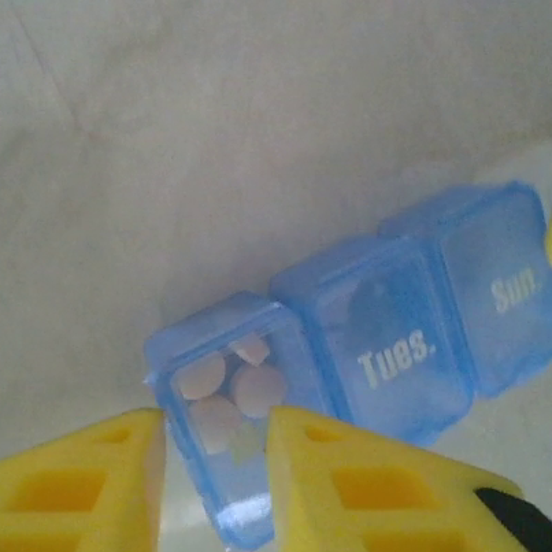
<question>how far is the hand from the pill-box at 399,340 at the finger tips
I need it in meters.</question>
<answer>About 0.04 m.</answer>
